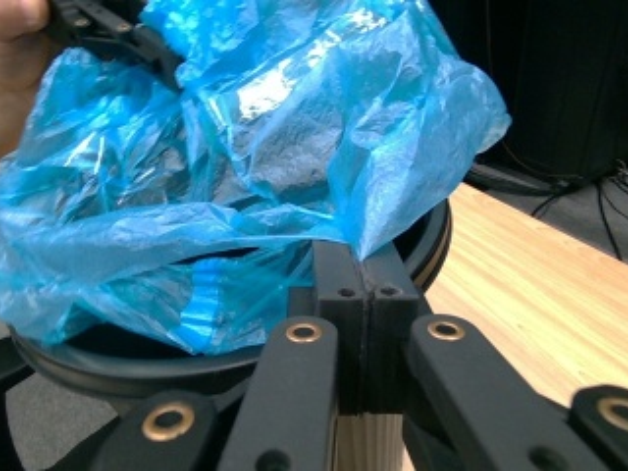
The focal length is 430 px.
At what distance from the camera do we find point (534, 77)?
5.248 ft

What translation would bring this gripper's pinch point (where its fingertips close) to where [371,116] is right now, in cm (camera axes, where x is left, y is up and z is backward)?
(-1.0, 4.5, -2.7)

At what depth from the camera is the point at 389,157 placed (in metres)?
0.120

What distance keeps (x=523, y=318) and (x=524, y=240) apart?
152 mm

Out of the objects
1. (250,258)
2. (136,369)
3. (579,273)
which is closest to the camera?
(250,258)

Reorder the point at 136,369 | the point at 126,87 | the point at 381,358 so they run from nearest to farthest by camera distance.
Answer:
the point at 381,358 → the point at 136,369 → the point at 126,87

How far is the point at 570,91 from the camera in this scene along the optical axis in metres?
1.556

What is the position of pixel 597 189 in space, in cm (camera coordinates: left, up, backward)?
(-119.9, 19.5, -179.4)

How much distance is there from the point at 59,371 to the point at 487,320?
44.5 cm

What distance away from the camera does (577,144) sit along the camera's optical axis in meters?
1.641

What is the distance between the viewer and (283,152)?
15.5 centimetres

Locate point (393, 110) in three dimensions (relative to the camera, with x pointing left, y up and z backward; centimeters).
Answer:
(-2.6, 4.0, -13.7)

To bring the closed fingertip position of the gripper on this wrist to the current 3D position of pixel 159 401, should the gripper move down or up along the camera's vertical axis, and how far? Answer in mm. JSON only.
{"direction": "down", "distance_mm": 16}

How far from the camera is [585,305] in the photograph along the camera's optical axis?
49.1cm

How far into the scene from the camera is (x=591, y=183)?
1.808 m

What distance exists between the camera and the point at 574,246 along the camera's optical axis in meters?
0.574

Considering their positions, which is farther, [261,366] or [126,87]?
[126,87]

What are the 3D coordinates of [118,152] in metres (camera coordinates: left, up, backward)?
(0.090, 0.039, -0.197)

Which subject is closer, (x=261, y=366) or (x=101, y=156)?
(x=261, y=366)

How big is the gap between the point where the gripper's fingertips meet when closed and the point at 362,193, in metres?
0.020

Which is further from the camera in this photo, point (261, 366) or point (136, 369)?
point (136, 369)

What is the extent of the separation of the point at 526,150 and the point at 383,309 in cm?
193.4

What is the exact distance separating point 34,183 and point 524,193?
194.3 centimetres

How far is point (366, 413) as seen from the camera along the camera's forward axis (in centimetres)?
8.6

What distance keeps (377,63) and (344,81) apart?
0.041 ft

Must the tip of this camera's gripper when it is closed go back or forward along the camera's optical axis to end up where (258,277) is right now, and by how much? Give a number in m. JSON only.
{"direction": "forward", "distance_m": 0.034}

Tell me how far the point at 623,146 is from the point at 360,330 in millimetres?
2152
